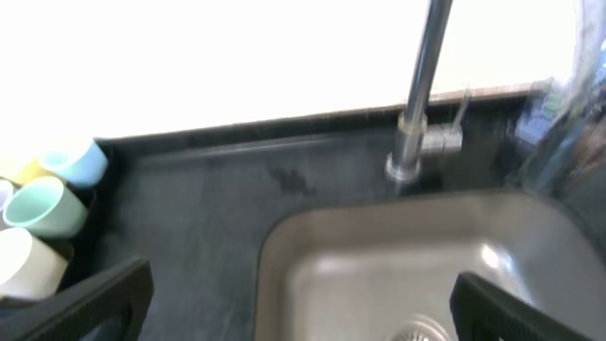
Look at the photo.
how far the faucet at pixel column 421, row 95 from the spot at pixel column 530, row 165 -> I get 22.8 centimeters.
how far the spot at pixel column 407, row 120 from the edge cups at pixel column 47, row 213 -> I get 48.6 centimeters.
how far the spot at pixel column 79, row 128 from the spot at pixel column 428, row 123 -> I get 58.0 centimeters.
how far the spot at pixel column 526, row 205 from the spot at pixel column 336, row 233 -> I get 27.8 centimeters.
